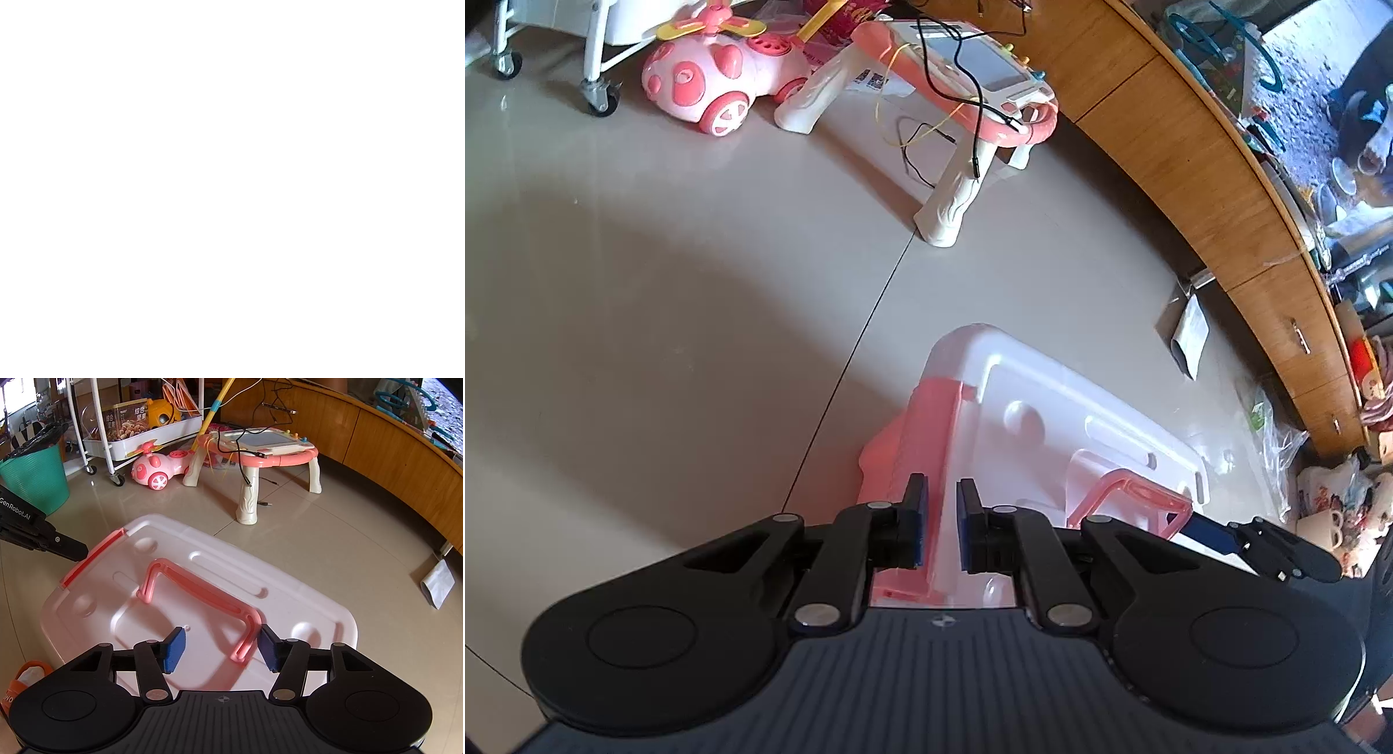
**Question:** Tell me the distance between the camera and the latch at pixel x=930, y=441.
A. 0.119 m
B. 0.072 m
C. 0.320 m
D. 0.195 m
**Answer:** D

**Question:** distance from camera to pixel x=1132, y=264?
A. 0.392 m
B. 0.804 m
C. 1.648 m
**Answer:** B

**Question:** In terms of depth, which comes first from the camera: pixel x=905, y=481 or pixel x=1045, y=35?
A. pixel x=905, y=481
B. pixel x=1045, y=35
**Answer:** A

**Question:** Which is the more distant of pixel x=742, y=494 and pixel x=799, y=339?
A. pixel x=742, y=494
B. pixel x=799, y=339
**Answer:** B

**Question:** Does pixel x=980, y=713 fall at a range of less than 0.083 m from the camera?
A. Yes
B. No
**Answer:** A

